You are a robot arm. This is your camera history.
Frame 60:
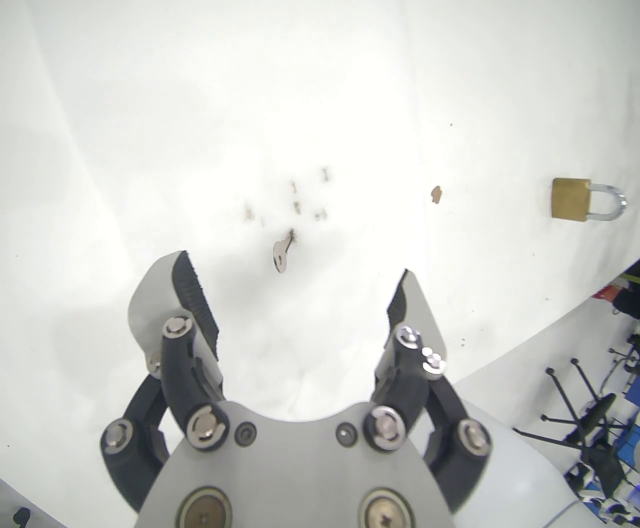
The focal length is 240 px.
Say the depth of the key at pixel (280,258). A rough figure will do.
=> 0.17 m.
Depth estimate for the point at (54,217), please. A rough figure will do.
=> 0.12 m.
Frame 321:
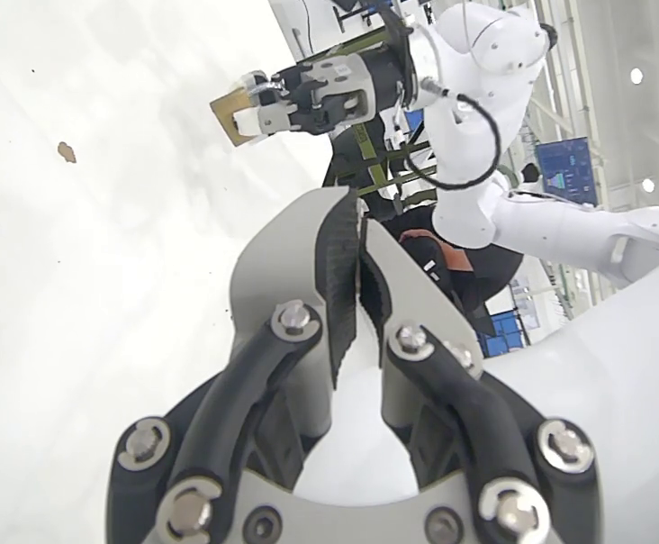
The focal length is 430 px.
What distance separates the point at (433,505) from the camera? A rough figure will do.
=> 0.06 m.
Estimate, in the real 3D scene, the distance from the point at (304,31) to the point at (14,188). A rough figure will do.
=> 3.56 m.
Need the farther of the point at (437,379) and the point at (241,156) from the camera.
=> The point at (241,156).
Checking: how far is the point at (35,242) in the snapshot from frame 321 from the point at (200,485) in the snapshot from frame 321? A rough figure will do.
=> 0.23 m.
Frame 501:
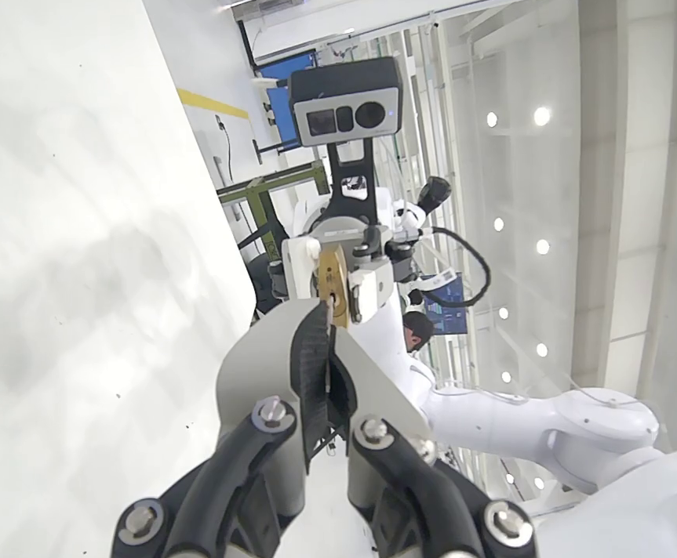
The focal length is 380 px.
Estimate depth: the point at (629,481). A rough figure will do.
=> 0.34 m.
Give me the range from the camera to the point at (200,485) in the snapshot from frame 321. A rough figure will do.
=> 0.07 m.
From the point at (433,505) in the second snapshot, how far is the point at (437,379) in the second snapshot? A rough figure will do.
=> 0.02 m.
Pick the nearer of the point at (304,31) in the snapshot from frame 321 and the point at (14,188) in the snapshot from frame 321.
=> The point at (14,188) in the snapshot from frame 321.
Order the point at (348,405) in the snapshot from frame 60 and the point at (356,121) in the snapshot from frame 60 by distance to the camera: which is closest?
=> The point at (356,121) in the snapshot from frame 60.
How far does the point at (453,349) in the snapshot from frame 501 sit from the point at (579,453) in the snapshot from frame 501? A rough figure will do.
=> 5.59 m.
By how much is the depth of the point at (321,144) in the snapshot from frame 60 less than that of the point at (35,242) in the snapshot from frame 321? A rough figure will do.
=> 0.09 m.
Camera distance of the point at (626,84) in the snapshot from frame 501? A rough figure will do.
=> 3.03 m.
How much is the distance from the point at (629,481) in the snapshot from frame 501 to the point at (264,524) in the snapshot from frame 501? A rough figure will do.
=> 0.43 m.
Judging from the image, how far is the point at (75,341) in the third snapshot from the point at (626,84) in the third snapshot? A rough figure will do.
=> 4.02 m.
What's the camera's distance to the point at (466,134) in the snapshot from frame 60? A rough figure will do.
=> 0.19 m.
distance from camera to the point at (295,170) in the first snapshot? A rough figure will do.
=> 0.15 m.
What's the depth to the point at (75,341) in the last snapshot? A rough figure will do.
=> 0.23 m.
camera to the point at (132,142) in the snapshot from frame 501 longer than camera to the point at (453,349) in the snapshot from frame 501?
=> Nope.
